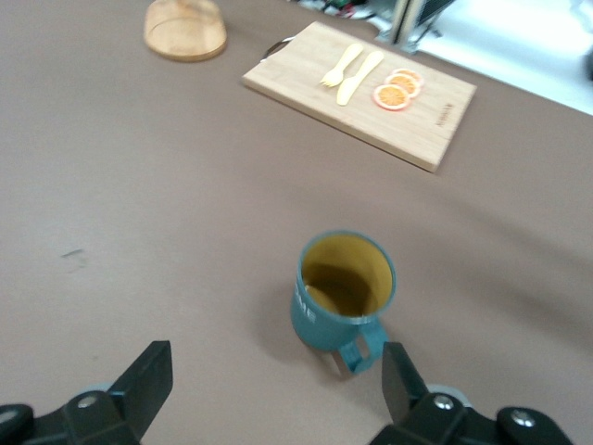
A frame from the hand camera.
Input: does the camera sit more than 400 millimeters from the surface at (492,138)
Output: Yes.
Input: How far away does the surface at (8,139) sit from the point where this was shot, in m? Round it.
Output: 0.46 meters.
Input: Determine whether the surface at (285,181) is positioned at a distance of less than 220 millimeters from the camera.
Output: No.
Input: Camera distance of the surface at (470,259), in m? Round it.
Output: 0.43 meters.
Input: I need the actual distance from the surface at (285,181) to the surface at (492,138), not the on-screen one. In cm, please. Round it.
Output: 35 centimeters.
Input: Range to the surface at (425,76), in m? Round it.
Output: 0.62 meters.
